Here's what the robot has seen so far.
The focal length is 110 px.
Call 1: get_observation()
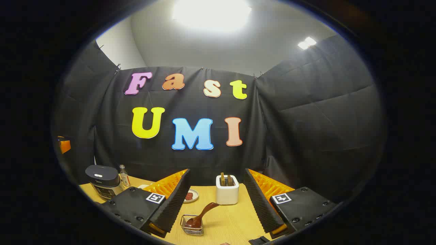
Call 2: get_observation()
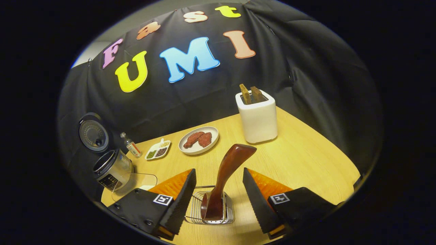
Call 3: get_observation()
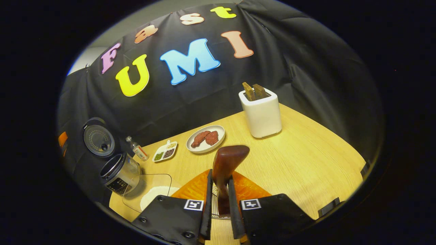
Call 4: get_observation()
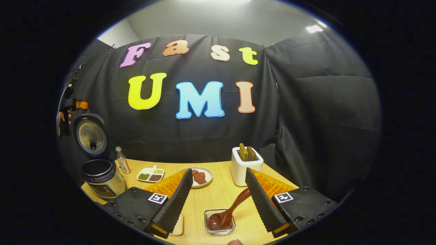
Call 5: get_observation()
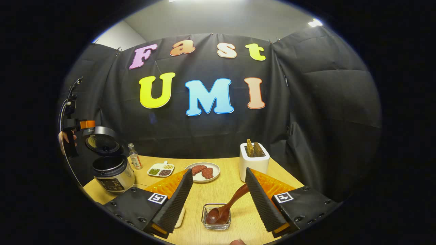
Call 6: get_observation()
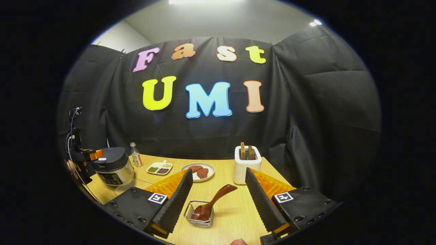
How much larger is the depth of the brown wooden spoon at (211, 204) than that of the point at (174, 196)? By about 13.2 centimetres.
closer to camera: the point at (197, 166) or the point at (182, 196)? Looks like the point at (182, 196).
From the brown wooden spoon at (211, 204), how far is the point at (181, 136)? Looks like 72.8 centimetres.
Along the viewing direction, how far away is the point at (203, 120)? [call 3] It's about 80.6 centimetres away.
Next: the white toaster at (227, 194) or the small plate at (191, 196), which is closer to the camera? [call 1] It's the white toaster.
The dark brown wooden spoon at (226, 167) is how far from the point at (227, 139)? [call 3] It's about 37.2 centimetres.
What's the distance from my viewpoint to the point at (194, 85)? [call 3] The camera is 68.9 centimetres from the point at (194, 85).
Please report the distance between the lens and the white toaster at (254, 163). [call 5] About 40.5 centimetres.
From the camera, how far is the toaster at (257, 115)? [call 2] That's 30.4 centimetres.
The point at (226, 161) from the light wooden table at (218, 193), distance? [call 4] Somewhere around 34.2 centimetres.
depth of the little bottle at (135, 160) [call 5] About 50.5 centimetres from the camera.
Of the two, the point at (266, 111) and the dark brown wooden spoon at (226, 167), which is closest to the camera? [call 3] The dark brown wooden spoon at (226, 167) is nearer the lens.
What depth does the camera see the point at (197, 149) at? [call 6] I'd say 88.3 centimetres.
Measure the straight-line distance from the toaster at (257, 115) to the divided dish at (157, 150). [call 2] I get 53.9 centimetres.
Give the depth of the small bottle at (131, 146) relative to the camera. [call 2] 48.3 centimetres or so.
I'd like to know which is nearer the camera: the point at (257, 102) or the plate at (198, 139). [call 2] The point at (257, 102) is nearer.
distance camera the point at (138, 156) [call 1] About 74.9 centimetres from the camera.
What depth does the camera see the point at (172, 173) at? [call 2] Somewhere near 34.9 centimetres.
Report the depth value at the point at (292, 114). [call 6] The camera is 79.9 centimetres from the point at (292, 114).
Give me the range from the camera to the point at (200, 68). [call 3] It's roughly 64.9 centimetres from the lens.
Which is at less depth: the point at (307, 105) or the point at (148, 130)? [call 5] It's the point at (307, 105).
